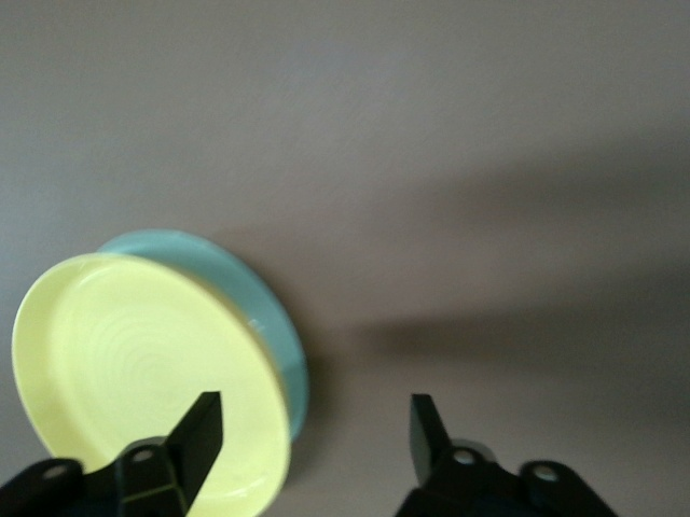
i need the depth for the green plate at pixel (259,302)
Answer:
23.9 centimeters.
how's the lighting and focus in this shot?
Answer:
dim, soft and a bit blurry
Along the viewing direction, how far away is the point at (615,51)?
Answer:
16.7 centimeters.
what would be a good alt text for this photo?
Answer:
a pale yellow round dish overlaps a light blue one on a plain grey surface, with black gripper fingers in front.
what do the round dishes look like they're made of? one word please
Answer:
plastic
